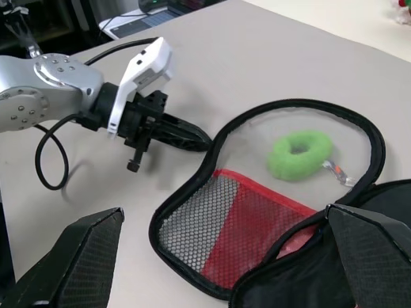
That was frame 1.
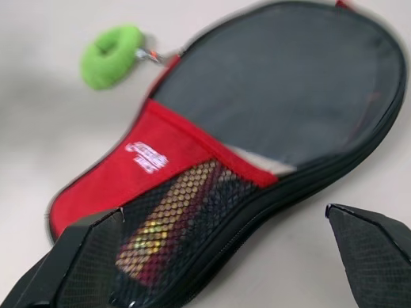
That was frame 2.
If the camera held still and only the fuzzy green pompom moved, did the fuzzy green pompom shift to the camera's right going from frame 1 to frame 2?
No
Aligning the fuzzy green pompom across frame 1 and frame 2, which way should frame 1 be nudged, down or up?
Up
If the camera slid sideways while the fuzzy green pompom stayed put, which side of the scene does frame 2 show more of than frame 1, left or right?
Right
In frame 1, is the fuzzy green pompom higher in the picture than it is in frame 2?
No
